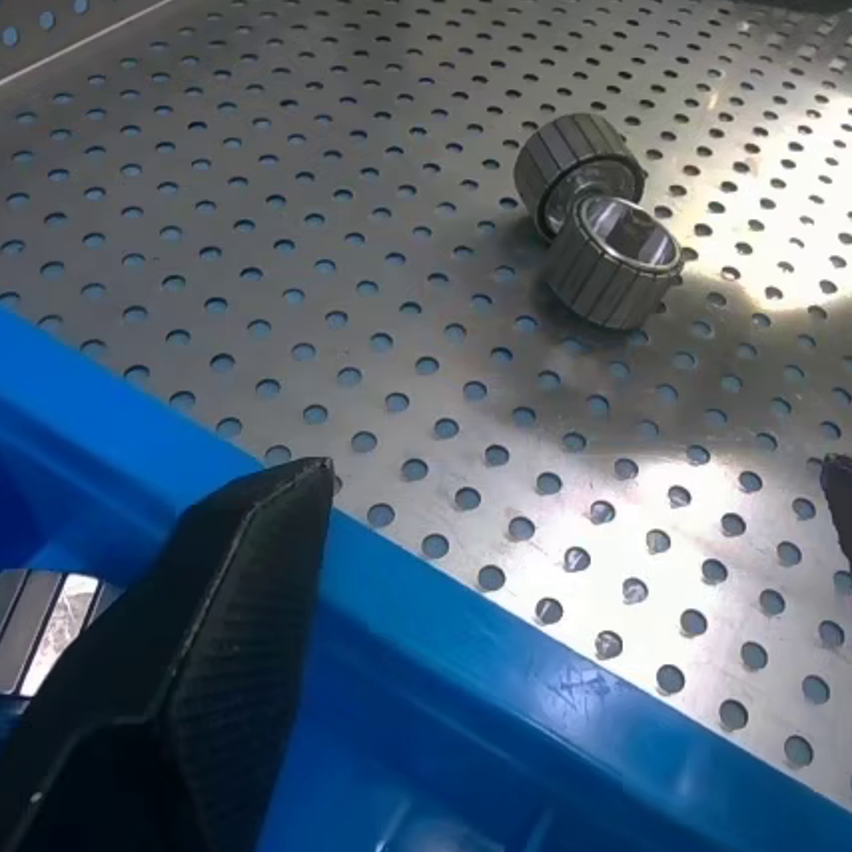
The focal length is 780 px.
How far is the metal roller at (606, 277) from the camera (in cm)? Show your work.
Actual size ≈ 3.5 cm
Edges: (586, 318), (641, 209)
Apparent size = √((641 - 586)² + (318 - 209)²) = 122 px
Depth = focal length × actual size / apparent size = 780 × 3.5 / 122 = 22.4 cm
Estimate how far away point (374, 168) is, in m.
0.26
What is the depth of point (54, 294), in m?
0.21
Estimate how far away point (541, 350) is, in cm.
22.1
